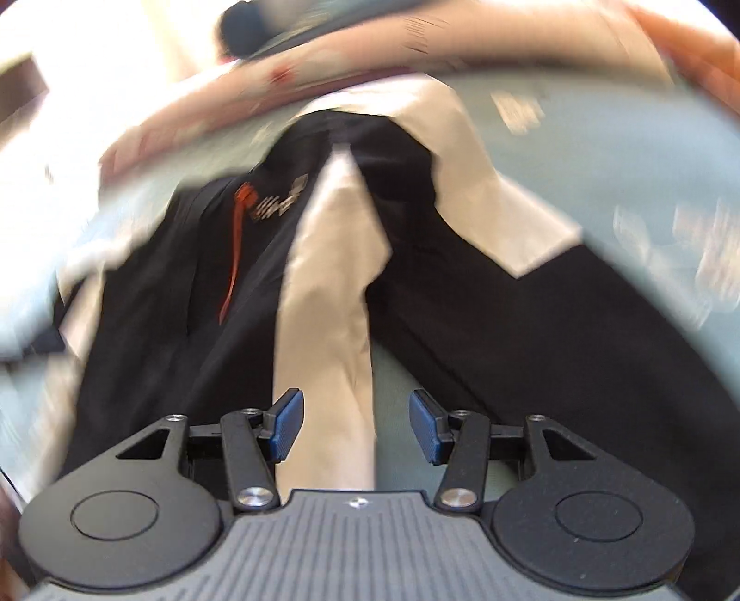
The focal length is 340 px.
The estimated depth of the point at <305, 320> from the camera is 20.8 centimeters.
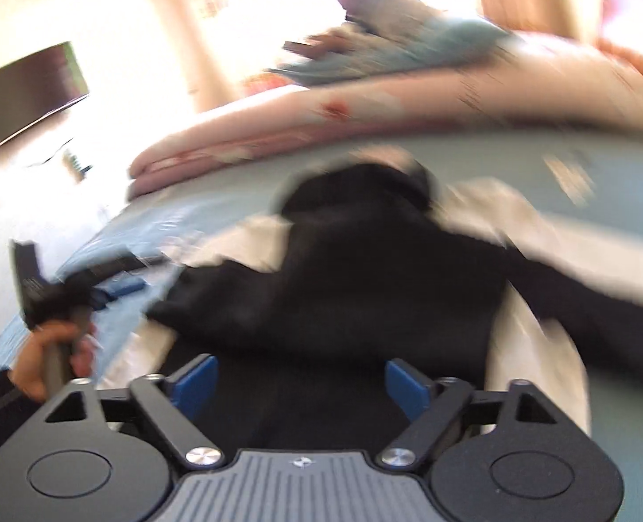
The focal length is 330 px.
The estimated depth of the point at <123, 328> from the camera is 45.9 centimeters.
